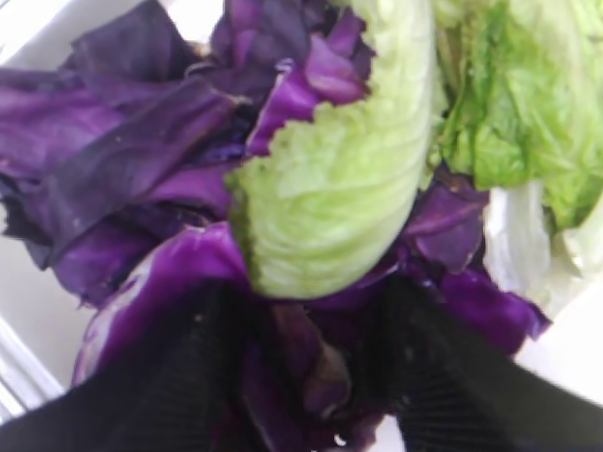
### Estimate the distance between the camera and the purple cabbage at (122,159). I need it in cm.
9.4

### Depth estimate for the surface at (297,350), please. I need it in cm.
9.9

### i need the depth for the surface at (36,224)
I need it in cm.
9.7

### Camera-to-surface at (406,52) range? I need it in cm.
8.6

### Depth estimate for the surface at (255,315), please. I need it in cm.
9.9

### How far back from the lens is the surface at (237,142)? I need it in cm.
9.7

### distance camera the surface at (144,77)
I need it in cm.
9.8

